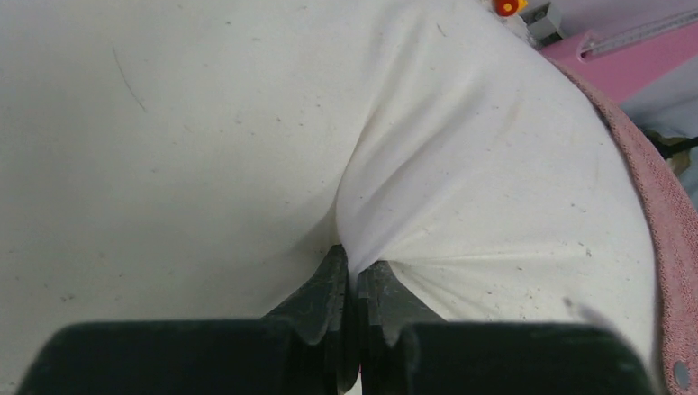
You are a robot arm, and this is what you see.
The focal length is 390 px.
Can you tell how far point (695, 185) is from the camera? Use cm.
about 56.0 centimeters
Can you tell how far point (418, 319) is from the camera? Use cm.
about 7.7 centimeters
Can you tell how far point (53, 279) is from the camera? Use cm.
about 14.2 centimeters
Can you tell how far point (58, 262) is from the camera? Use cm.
about 14.3 centimeters
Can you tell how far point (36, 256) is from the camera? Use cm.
about 14.3 centimeters
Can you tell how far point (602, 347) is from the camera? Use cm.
about 3.2 centimeters
